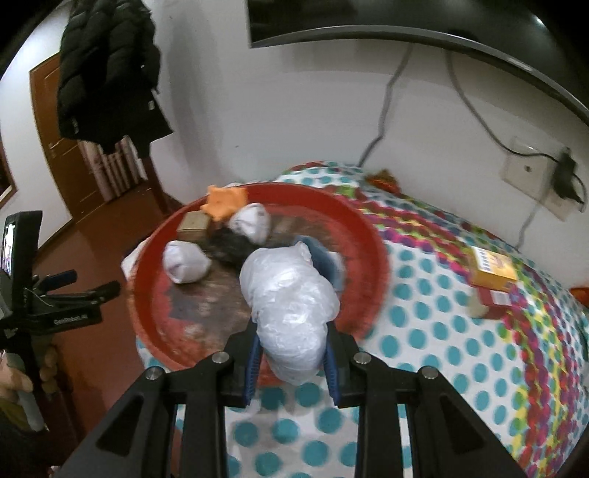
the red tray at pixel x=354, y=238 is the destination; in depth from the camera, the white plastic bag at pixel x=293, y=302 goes farther
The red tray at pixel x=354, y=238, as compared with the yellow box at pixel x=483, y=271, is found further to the left in the image.
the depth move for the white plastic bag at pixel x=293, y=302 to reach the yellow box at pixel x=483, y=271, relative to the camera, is farther
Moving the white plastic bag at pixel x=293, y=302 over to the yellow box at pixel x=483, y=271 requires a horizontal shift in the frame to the right.
